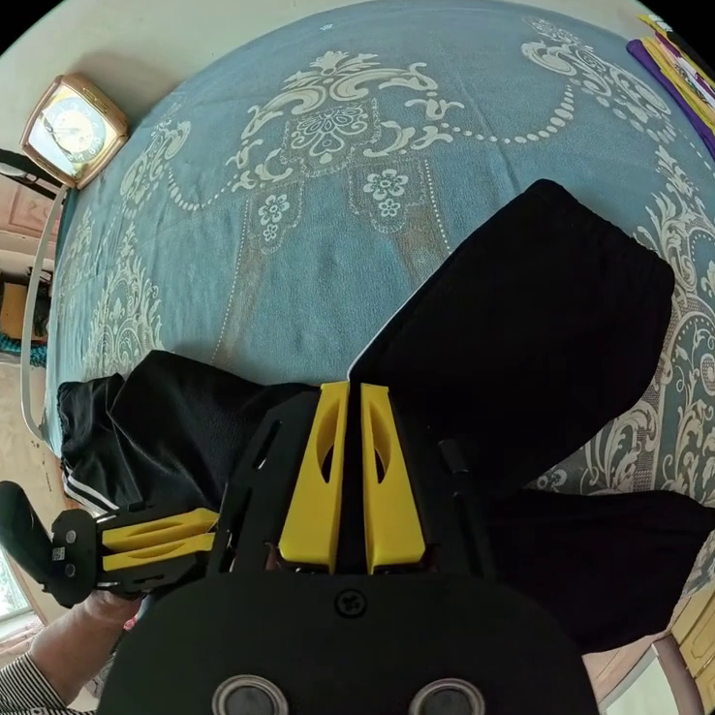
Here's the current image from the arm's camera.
(1) What's the camera's distance to the point at [212, 178]? Reply in plain English.
Solution: It's 281 millimetres away.
(2) Given the point at [227, 264] and the point at [470, 214], return the one closer to the camera. Reply in plain English.
Solution: That's the point at [470, 214].
(3) Depth-wise, which is further back, the point at [541, 211] or the point at [264, 232]? Reply in plain English.
Solution: The point at [264, 232] is more distant.
(4) Could you check if the point at [183, 296] is closer to the camera than 480 millimetres? Return a boolean.
Solution: true
(5) Depth reading at the point at [230, 378]? Reply in plain English.
Solution: Close to 220 millimetres.
(6) Can you estimate how far the point at [264, 232] is from the point at [470, 214]? Reply in plain English.
Solution: approx 182 millimetres
(7) I want to know how far the point at [230, 378] is from the point at [183, 296]. Reply in plain English.
Solution: About 137 millimetres.
(8) distance the point at [212, 178] and the point at [541, 211]
Reply in plain English.
Solution: They're about 359 millimetres apart.
